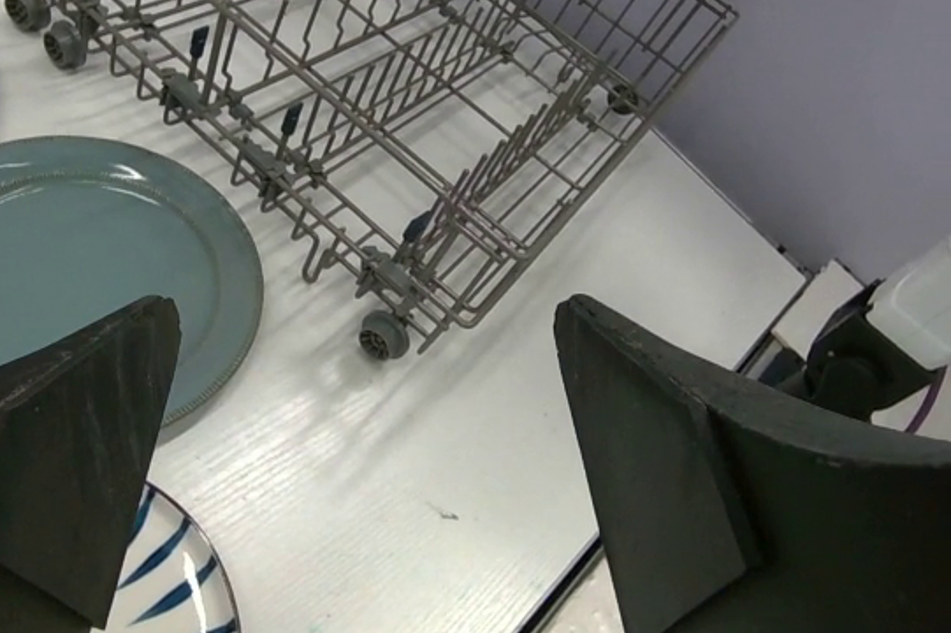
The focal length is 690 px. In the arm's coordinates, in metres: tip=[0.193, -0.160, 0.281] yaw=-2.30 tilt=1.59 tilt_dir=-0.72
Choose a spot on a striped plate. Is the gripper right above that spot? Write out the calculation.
Striped plate: at (174, 593)
Spot straight below the gripper: (189, 587)
Offset right in the image ≈ -0.007 m
Offset up in the image ≈ -0.003 m
Image right, in the arm's axes = (cos(yaw), sin(yaw)) = (cos(-2.30), sin(-2.30)) = (-0.666, -0.746)
Image up, in the arm's axes = (-sin(yaw), cos(yaw)) = (0.746, -0.666)
Move = offset right × image right + offset up × image up = -0.007 × (-0.666, -0.746) + (-0.003) × (0.746, -0.666) = (0.002, 0.007) m
New position = tip + move = (0.193, -0.160) + (0.002, 0.007) = (0.195, -0.153) m
Distance to move = √(0.002² + 0.007²) = 0.007 m
Lined up (within 0.02 m)? 0.007 < 0.02, so yes
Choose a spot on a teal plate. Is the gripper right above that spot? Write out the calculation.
Teal plate: at (27, 238)
Spot straight below the gripper: (189, 587)
Offset right in the image ≈ -0.135 m
Offset up in the image ≈ 0.186 m
Image right, in the arm's axes = (cos(yaw), sin(yaw)) = (cos(-2.30), sin(-2.30)) = (-0.666, -0.746)
Image up, in the arm's axes = (-sin(yaw), cos(yaw)) = (0.746, -0.666)
Move = offset right × image right + offset up × image up = -0.135 × (-0.666, -0.746) + 0.186 × (0.746, -0.666) = (0.229, -0.023) m
New position = tip + move = (0.193, -0.160) + (0.229, -0.023) = (0.422, -0.183) m
Distance to move = √(0.229² + (-0.023)²) = 0.230 m
Lined up (within 0.02 m)? 0.230 ≥ 0.02, so no
